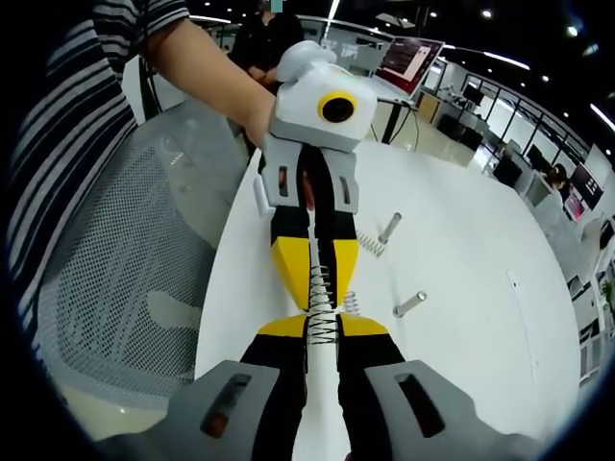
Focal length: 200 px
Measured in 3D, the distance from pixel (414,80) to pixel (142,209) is 702 millimetres.
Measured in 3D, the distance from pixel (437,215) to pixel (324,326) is 377 millimetres.
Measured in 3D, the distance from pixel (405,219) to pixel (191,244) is 358 millimetres.
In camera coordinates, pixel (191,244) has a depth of 243 millimetres.
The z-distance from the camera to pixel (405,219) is 352 millimetres.
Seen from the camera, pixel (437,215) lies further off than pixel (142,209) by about 210 millimetres.
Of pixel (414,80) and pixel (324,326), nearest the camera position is pixel (324,326).
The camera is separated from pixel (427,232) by 338 millimetres.
